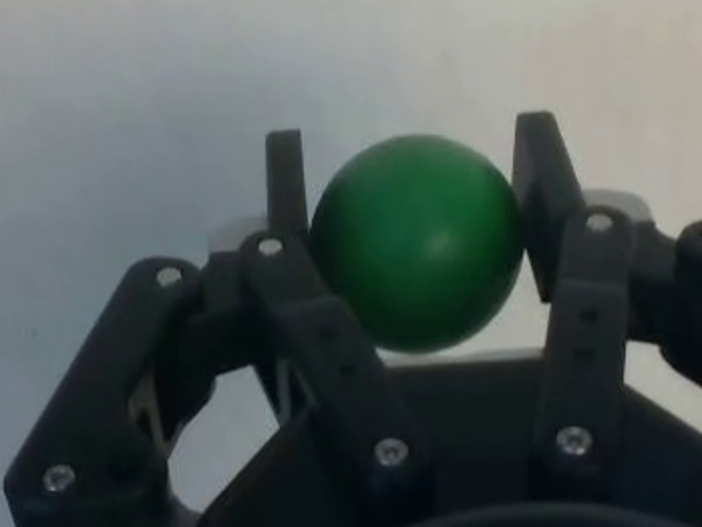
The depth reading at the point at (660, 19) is 35.0 cm.
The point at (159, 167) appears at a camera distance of 35.7 cm.
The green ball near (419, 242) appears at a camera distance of 20.3 cm.
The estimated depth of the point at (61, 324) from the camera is 38.0 cm.
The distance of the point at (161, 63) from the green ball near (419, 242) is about 16.2 cm.
